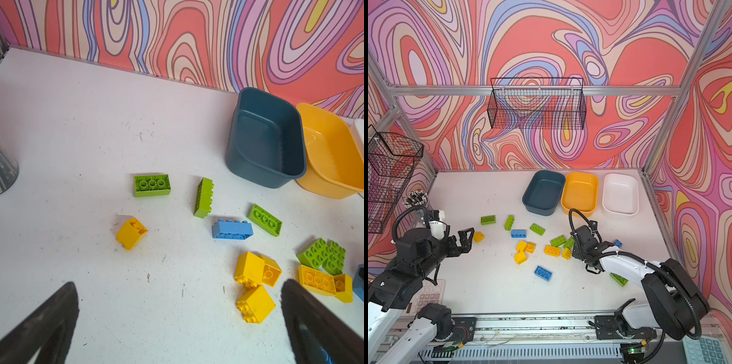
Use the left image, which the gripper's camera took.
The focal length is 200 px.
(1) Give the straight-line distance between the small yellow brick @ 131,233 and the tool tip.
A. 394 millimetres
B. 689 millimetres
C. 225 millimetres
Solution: C
